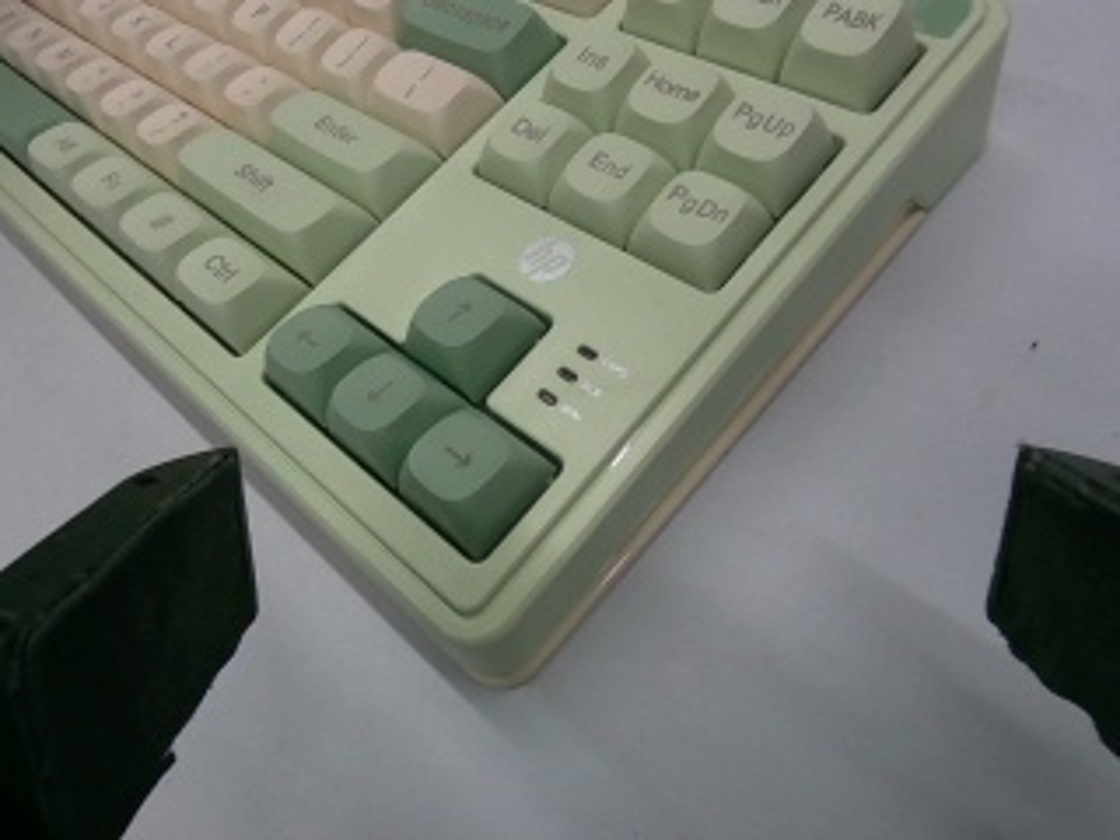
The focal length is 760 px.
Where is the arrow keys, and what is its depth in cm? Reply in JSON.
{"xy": [404, 397], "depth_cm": 11.9}
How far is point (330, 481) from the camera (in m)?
0.121
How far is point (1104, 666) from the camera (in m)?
0.072
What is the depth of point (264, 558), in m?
0.142
